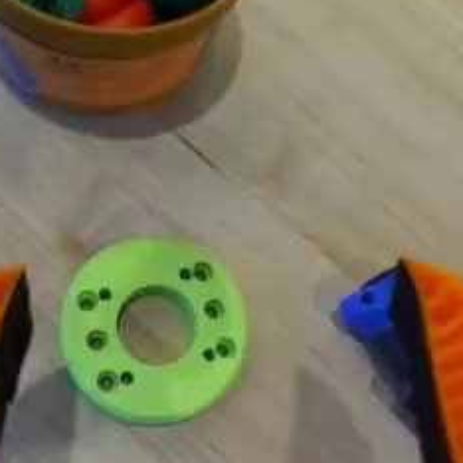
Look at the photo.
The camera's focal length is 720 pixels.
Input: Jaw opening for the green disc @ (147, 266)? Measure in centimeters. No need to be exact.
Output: 9 centimeters
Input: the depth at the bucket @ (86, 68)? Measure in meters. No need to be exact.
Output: 0.32 meters
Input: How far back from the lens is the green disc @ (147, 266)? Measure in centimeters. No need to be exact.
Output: 35 centimeters
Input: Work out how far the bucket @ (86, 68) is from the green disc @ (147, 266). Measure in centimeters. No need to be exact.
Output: 10 centimeters
